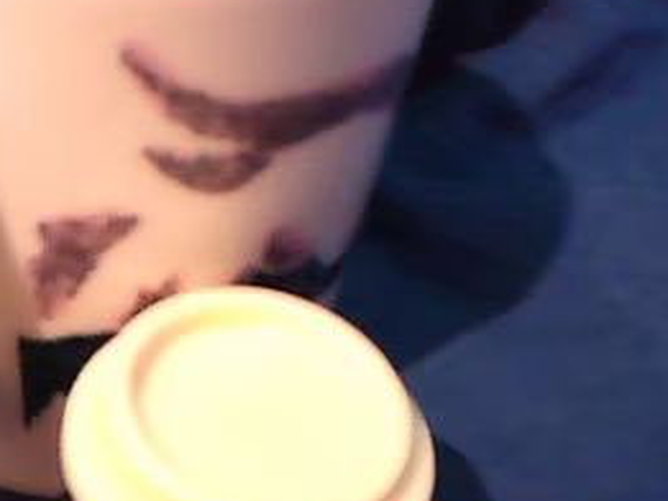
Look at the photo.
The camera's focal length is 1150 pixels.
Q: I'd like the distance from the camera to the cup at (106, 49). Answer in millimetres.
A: 103 mm
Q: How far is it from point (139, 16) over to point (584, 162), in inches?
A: 5.5 in
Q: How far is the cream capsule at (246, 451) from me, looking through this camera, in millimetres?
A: 102 mm
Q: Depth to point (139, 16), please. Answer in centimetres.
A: 10.1 cm
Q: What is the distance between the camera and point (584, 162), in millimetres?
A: 226 mm
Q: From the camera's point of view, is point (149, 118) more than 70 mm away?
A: Yes
